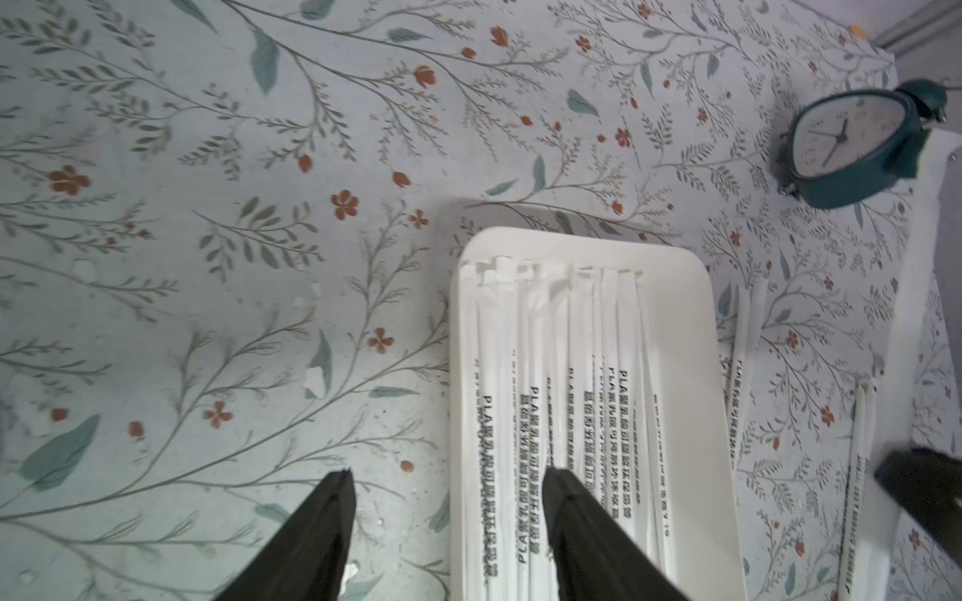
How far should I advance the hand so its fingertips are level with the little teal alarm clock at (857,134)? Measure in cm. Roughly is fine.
Along where the gripper points, the separation between its tips and the little teal alarm clock at (857,134) is 26 centimetres.
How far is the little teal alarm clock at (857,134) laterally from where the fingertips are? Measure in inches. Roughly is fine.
Lining my fingers up with the little teal alarm clock at (857,134) takes a sideways move of 14 inches right.
